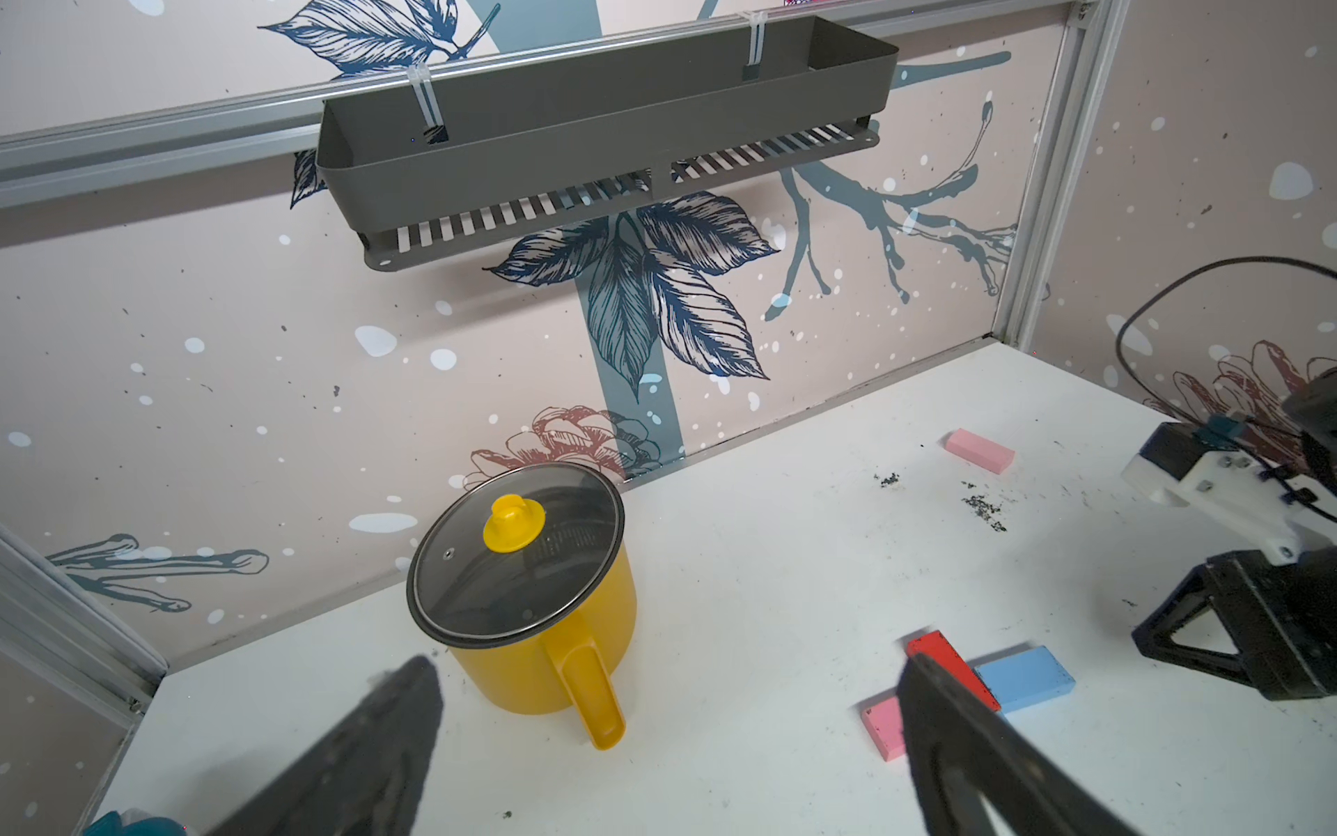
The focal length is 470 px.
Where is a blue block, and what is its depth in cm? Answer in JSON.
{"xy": [1028, 677], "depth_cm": 34.5}
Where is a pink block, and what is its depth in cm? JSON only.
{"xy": [986, 454], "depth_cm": 52.6}
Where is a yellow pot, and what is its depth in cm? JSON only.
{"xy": [522, 593], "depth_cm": 33.4}
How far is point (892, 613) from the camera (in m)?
0.41
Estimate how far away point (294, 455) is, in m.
0.47
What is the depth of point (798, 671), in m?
0.39
